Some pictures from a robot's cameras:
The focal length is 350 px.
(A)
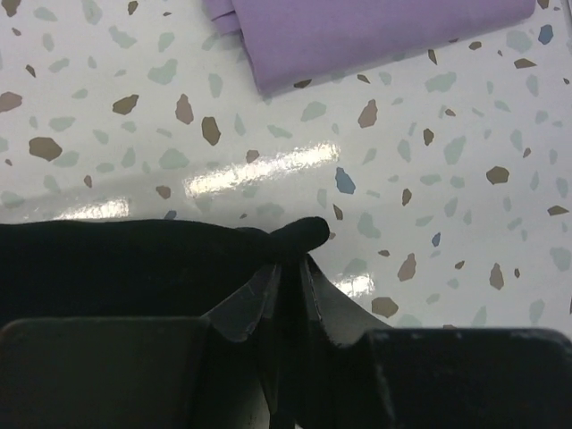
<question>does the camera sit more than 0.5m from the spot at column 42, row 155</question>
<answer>No</answer>
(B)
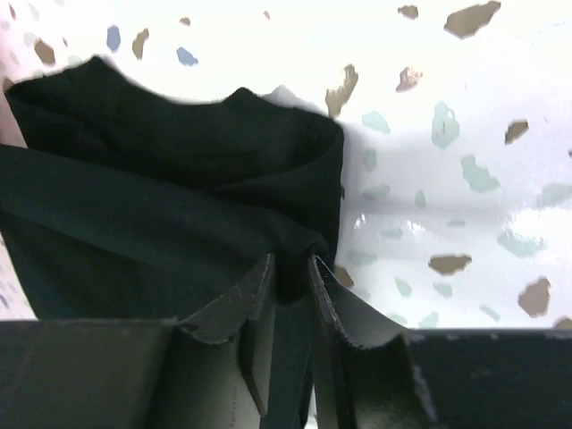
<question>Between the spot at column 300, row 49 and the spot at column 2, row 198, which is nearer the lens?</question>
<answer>I'd say the spot at column 300, row 49.</answer>
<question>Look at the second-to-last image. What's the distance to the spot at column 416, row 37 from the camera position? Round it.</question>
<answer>It's 0.24m away.</answer>
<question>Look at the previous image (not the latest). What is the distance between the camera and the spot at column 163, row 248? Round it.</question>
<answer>The spot at column 163, row 248 sits about 0.23m away.</answer>
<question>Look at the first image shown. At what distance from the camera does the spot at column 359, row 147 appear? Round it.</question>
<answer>Around 0.26m.</answer>
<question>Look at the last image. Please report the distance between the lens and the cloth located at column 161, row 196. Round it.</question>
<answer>About 0.18m from the camera.</answer>
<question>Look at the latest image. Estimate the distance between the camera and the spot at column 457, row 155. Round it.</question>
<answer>Somewhere near 0.15m.</answer>
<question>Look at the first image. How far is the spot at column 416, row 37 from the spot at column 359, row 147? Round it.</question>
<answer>I get 0.08m.</answer>
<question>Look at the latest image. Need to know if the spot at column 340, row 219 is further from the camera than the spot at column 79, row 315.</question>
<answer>No</answer>
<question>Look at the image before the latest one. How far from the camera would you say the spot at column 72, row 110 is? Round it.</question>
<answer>Its depth is about 0.24m.</answer>
